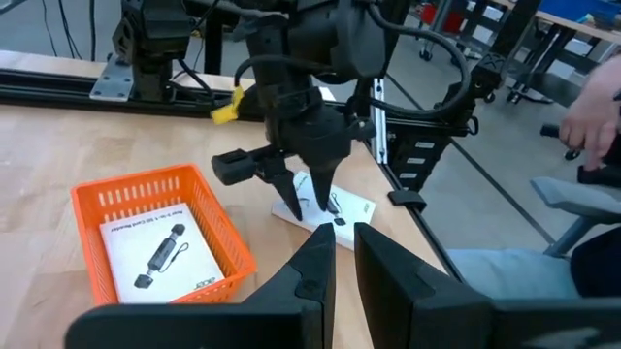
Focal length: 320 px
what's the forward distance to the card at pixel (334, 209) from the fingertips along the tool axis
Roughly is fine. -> 0.28 m more.
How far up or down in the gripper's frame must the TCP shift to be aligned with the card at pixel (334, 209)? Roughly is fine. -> Shift 0.13 m down.
